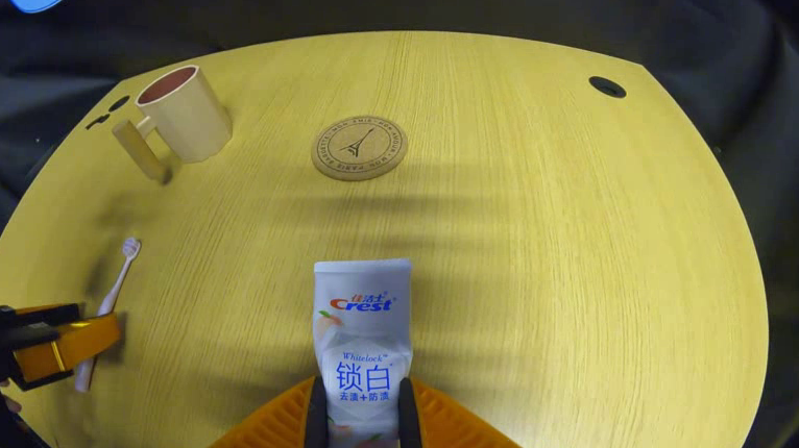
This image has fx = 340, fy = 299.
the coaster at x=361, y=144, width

Best guess: 9.1 centimetres.

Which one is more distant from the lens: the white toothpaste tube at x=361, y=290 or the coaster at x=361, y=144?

The coaster, it's more distant.

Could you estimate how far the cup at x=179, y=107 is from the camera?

The cup at x=179, y=107 sits about 28.5 centimetres away.

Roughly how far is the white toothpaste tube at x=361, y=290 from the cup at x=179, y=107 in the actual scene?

I'd say 29.6 centimetres.

